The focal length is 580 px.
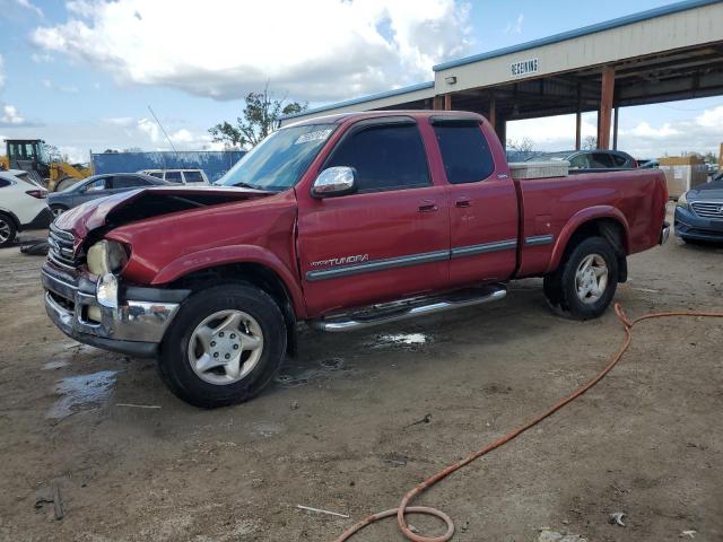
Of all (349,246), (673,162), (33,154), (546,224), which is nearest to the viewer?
(349,246)

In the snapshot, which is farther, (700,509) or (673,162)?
(673,162)

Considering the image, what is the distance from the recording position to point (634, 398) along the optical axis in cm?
397

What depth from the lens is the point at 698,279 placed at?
7.90m

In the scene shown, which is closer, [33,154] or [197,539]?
[197,539]

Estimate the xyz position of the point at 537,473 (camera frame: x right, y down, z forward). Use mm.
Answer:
(928, 1071, 3047)

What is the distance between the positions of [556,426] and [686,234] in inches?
332

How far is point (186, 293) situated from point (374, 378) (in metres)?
1.60

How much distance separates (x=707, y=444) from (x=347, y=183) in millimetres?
2711

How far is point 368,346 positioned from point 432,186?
1.57 metres

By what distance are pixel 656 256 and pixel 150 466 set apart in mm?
9191

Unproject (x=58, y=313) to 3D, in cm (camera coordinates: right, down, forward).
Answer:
(-211, 29, 401)

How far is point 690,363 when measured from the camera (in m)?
4.64

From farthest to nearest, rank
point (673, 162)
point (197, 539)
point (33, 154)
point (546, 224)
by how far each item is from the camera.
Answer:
point (33, 154) > point (673, 162) > point (546, 224) > point (197, 539)

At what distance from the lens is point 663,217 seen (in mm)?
6426

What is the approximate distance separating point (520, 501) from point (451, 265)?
2316 millimetres

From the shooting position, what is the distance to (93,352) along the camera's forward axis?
5195mm

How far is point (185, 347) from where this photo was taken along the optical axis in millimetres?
3670

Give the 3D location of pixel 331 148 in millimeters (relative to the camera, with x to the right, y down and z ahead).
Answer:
(-224, -919, 4324)

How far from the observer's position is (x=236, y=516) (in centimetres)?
272

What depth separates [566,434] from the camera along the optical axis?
347 cm

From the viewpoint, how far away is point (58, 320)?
399 cm

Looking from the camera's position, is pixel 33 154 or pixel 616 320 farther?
pixel 33 154
